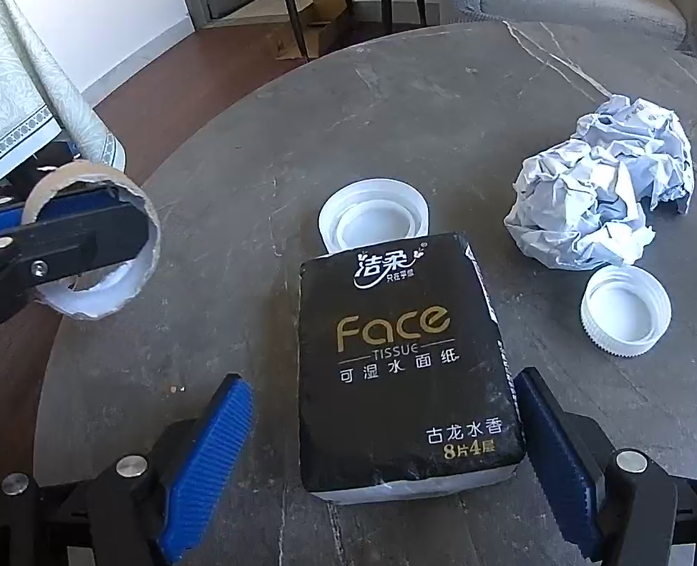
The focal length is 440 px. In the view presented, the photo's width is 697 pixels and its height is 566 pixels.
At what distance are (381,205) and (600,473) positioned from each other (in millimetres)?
127

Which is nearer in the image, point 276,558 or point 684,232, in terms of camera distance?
point 276,558

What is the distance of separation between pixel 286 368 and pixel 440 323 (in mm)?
55

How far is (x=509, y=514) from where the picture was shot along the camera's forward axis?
0.331 ft

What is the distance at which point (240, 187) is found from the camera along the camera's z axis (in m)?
0.200

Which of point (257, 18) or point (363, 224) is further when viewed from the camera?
point (257, 18)

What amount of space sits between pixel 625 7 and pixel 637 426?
971mm

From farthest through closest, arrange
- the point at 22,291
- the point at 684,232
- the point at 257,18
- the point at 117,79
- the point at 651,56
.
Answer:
1. the point at 257,18
2. the point at 117,79
3. the point at 651,56
4. the point at 684,232
5. the point at 22,291

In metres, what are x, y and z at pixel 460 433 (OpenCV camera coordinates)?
(0.025, 0.035, 0.094)

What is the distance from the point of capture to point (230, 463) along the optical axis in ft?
0.313

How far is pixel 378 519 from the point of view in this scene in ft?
0.351

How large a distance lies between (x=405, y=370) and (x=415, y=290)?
0.078 feet

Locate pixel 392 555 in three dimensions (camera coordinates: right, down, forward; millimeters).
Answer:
(10, 73, 100)

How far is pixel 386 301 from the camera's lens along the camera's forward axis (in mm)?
119

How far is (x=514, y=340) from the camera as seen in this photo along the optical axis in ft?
0.431

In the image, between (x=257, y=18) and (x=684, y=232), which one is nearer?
(x=684, y=232)

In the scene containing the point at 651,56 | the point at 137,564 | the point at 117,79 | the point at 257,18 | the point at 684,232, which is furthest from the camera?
the point at 257,18

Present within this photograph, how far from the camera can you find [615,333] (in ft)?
0.398

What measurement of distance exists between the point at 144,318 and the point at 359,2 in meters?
1.768

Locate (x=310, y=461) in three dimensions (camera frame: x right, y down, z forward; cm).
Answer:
(-1.0, 4.3, 10.0)

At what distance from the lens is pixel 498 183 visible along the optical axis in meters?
0.174

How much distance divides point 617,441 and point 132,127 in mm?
1677

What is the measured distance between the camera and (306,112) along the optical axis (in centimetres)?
23.1
